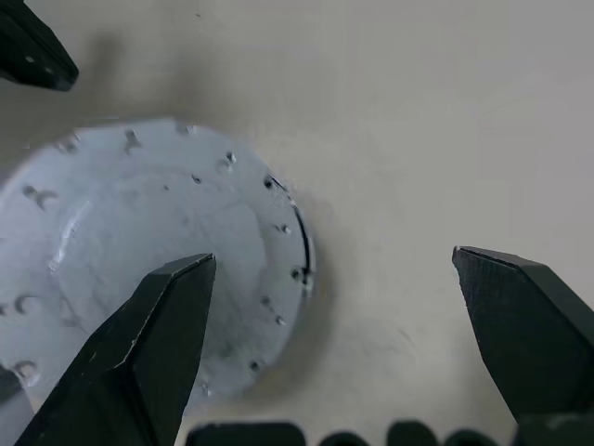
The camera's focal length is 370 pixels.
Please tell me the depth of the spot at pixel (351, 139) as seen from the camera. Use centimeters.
17.9 cm

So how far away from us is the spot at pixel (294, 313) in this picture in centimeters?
12.0 cm

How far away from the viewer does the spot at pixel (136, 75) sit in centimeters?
17.9 cm

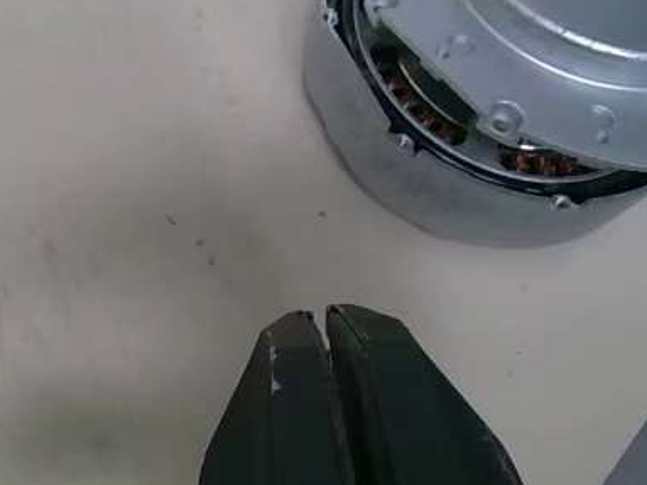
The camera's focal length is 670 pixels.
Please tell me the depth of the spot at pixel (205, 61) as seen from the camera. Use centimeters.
15.2 cm

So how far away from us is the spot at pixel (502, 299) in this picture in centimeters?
14.8 cm

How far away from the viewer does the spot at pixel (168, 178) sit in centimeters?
13.9 cm

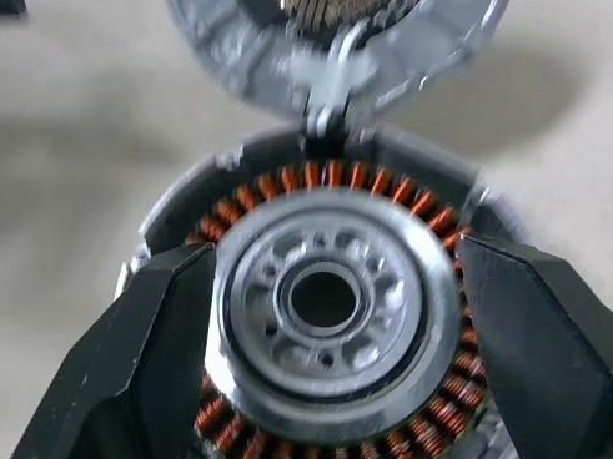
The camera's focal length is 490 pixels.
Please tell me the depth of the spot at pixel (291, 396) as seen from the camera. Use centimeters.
10.5 cm

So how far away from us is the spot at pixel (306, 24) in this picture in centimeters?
12.5 cm

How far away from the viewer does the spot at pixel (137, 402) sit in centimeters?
6.3 cm

